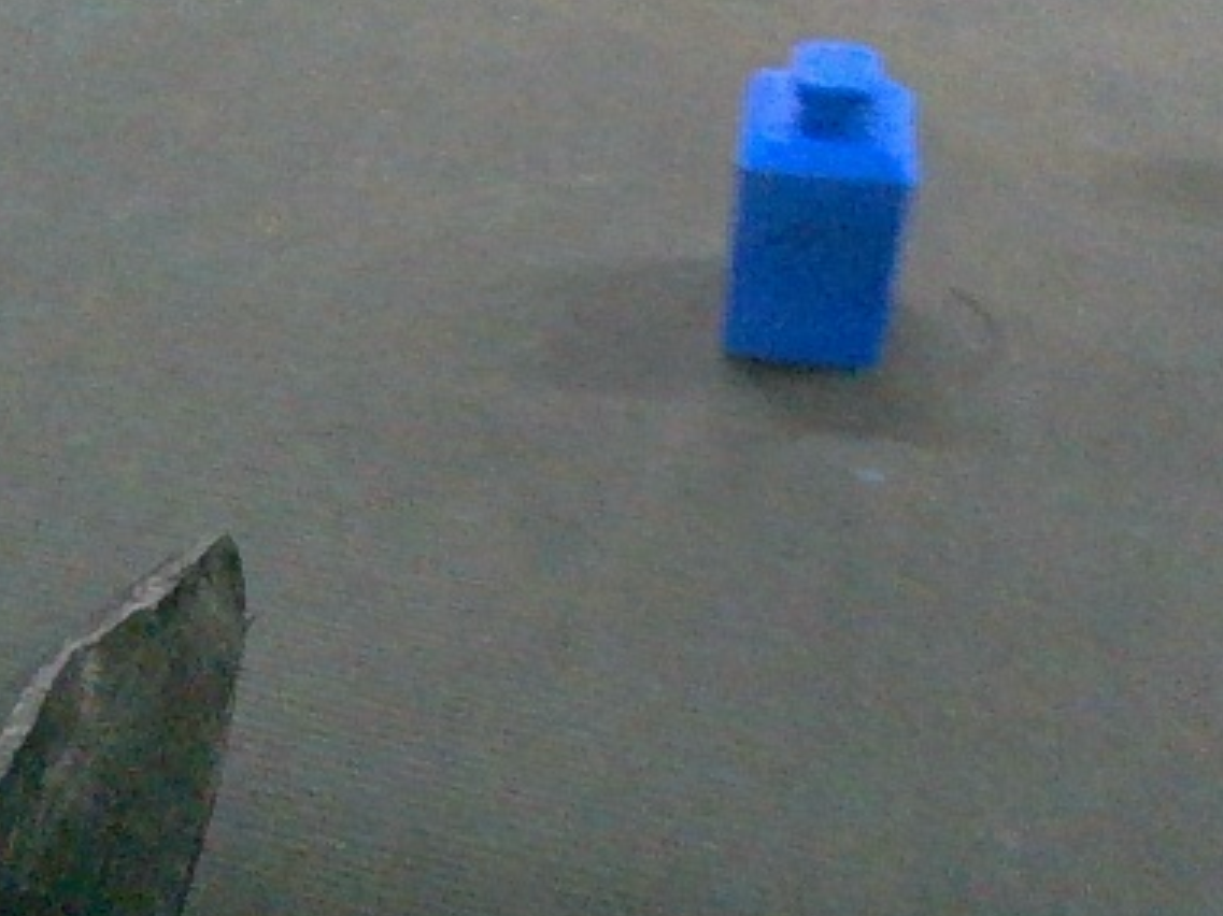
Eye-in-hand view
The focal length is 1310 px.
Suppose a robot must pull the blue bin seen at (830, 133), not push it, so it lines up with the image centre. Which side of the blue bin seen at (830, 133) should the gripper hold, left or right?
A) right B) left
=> B
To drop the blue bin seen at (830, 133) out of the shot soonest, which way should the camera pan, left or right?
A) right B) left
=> B
